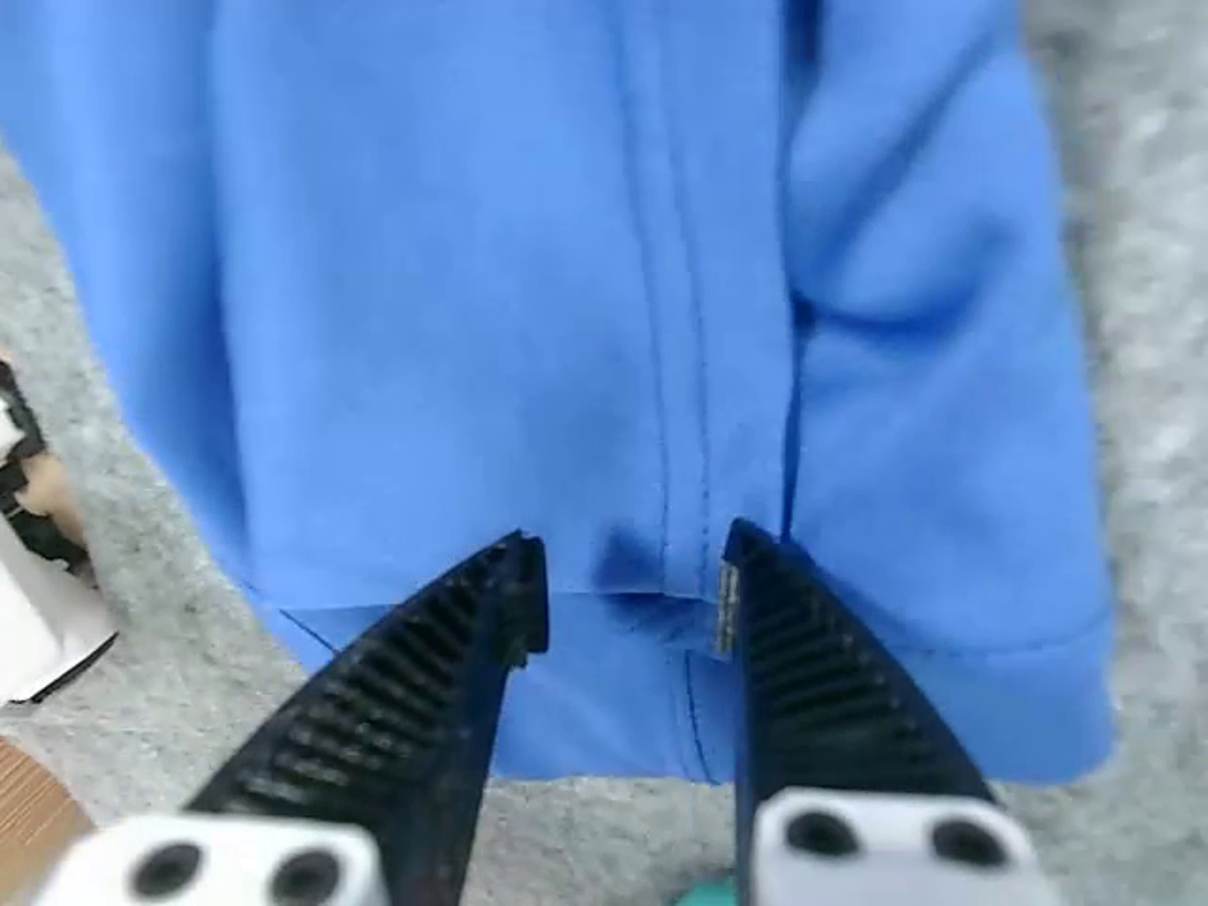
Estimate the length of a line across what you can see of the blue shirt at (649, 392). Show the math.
Real size ≈ 14.0 cm
Edge pixels: (117, 392), (1086, 392)
Size in pixels = 1086 − 117 = 969 px
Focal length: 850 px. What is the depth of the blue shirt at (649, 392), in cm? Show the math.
Depth = focal length × real size / size in pixels = 850 × 14.0 / 969 = 12.3 cm
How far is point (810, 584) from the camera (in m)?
0.110
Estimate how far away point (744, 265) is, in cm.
10.6
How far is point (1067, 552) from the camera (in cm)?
10.2
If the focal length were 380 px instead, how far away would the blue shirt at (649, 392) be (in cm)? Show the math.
Depth = focal length × real size / size in pixels = 380 × 14.0 / 969 = 5.5 cm
